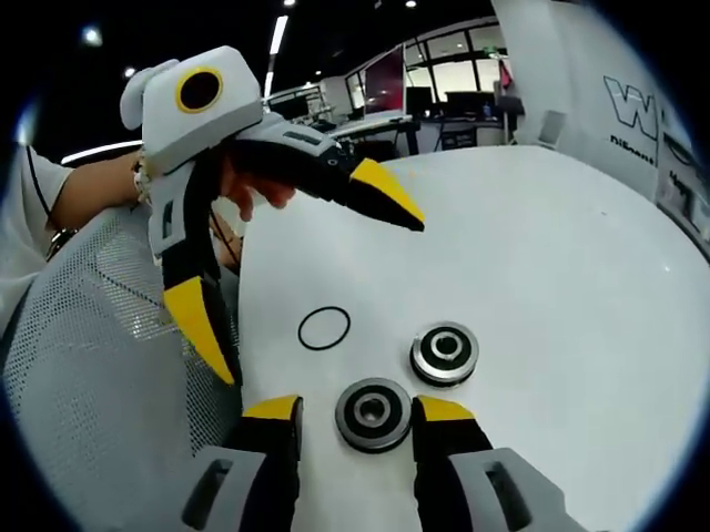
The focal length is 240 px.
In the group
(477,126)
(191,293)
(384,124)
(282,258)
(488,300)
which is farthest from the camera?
(477,126)

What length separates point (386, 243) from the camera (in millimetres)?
261

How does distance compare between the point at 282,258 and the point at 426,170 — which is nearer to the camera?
the point at 282,258

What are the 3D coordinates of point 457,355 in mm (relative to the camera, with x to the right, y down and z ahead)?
(58, 42, 124)

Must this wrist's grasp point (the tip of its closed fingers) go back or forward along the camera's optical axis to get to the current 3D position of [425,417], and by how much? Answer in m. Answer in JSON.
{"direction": "back", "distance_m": 0.045}

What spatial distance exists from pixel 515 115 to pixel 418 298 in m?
2.540

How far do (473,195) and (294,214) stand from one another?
30.2 cm

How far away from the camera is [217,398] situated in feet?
0.484

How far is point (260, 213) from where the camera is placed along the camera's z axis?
44.5 centimetres

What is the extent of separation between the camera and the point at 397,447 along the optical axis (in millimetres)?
108

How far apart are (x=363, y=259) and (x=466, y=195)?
0.219 m

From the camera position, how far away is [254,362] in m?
0.171

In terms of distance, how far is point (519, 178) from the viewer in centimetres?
36.8

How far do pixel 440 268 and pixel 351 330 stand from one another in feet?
0.338

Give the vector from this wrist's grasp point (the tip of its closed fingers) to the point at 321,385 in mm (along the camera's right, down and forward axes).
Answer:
(-29, 7, 23)

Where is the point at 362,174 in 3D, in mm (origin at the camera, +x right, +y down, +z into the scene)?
(3, -60, 119)

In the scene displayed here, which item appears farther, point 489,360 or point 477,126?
point 477,126

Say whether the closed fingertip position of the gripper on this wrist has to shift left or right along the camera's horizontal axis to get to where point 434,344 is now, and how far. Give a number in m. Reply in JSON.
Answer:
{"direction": "right", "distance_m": 0.042}

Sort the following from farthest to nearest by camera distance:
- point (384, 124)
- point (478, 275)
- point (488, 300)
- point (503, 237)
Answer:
point (384, 124)
point (503, 237)
point (478, 275)
point (488, 300)

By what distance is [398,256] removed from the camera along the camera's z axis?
238 millimetres

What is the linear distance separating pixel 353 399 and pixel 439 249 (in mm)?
176

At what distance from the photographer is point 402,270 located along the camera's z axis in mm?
221

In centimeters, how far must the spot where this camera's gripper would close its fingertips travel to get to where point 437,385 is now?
4.4

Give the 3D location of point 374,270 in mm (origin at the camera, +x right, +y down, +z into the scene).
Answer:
(17, -13, 229)

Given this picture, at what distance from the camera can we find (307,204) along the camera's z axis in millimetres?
412

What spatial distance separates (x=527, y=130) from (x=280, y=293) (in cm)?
251.1

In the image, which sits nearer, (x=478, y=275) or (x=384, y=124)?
(x=478, y=275)
